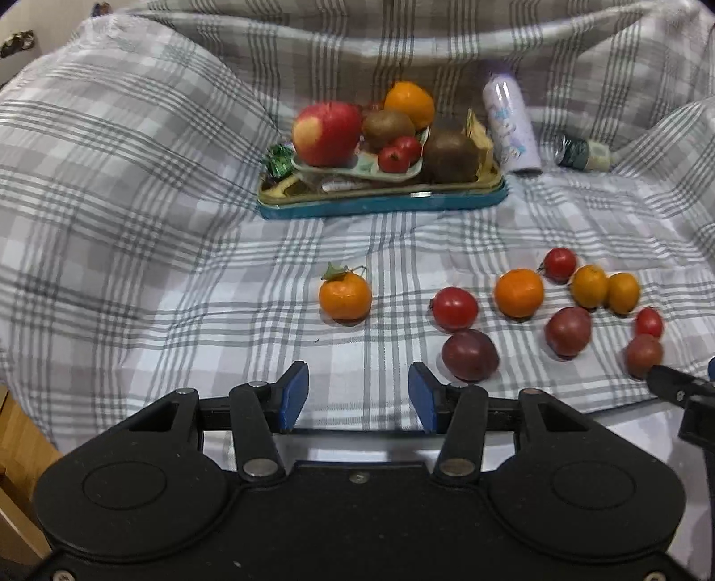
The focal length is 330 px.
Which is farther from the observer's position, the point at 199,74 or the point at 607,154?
the point at 607,154

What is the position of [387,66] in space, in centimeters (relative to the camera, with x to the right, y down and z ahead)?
(4.0, -33.0, 40.8)

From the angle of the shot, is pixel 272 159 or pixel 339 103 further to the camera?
pixel 272 159

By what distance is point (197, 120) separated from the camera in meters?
0.362

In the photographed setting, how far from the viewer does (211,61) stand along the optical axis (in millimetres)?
389

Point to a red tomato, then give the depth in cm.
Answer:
(455, 309), 24.9 cm

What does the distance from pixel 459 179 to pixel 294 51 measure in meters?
0.311

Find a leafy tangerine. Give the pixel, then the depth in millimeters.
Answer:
(345, 296), 255 millimeters

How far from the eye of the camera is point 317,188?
364 mm

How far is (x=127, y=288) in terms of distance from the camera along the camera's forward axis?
0.289 meters

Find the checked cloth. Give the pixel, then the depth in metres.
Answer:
(134, 233), 0.283 metres

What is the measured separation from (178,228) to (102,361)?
167 mm

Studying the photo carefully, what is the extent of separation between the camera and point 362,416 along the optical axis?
0.724ft

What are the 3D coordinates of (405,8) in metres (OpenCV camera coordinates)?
(0.068, -0.422, 0.359)

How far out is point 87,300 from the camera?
0.810 feet

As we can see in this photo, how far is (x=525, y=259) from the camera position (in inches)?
12.03

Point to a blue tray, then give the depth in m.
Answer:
(384,204), 0.365 m

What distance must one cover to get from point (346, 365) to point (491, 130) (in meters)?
0.410

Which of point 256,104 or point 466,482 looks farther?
point 256,104

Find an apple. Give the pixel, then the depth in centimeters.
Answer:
[326, 133], 31.0 centimeters

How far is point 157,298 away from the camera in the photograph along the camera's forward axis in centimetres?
31.6

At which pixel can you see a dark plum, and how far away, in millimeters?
(470, 354), 216 millimeters

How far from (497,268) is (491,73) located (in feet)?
1.079
